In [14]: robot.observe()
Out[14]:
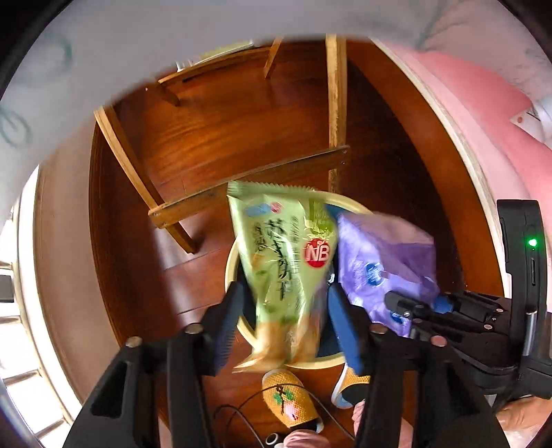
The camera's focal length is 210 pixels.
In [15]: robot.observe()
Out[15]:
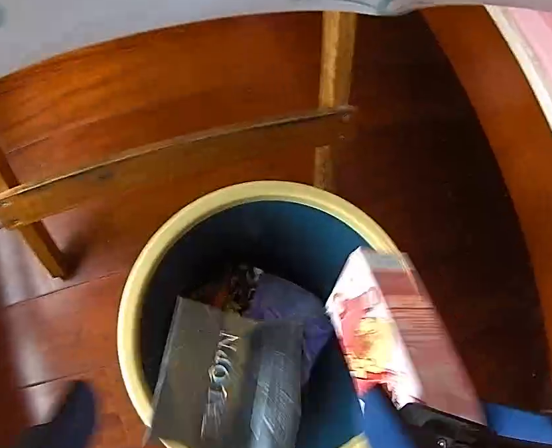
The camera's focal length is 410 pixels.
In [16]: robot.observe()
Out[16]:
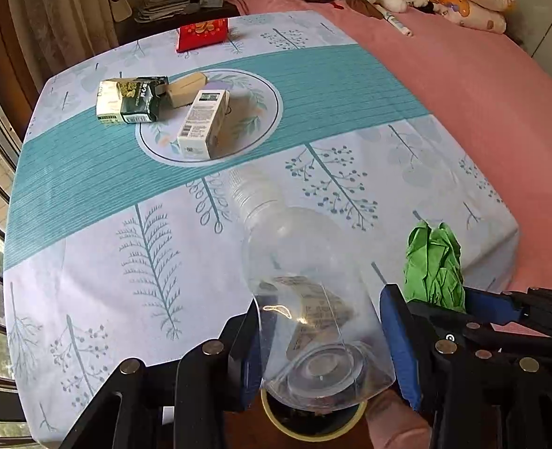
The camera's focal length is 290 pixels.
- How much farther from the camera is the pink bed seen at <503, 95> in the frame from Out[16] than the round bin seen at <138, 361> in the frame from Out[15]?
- 43.2 centimeters
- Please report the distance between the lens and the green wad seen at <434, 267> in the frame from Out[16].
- about 14.8 centimeters
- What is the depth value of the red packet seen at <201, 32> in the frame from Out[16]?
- about 42.9 centimeters
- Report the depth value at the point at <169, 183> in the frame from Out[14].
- about 53.2 centimeters
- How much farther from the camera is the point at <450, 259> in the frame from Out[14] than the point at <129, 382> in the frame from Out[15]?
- 26.1 centimeters
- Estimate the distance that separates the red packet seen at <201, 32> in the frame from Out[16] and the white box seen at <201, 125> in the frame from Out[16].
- about 27.2 centimeters
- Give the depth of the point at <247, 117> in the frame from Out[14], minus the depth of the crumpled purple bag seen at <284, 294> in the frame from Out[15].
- 14.2 centimeters
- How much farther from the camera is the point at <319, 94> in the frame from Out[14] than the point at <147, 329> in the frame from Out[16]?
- 38.0 centimeters
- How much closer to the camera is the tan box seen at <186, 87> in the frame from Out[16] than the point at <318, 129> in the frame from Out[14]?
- 23.2 centimeters
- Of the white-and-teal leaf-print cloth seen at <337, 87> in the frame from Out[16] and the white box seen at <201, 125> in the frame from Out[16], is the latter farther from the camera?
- no
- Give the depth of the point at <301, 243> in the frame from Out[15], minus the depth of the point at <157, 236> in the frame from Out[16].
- 12.6 centimeters
